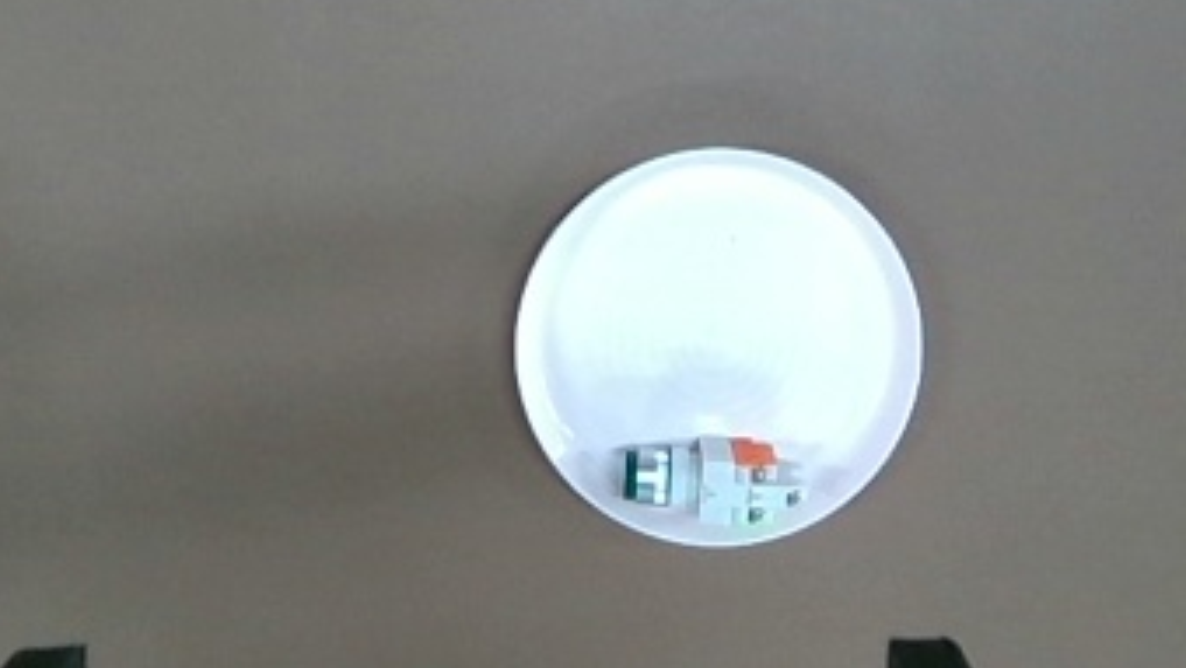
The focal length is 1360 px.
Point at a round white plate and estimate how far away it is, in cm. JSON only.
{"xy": [715, 295], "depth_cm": 62.6}
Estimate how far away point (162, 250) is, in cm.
63.6
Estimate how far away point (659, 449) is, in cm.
62.7
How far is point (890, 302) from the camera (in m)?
0.62
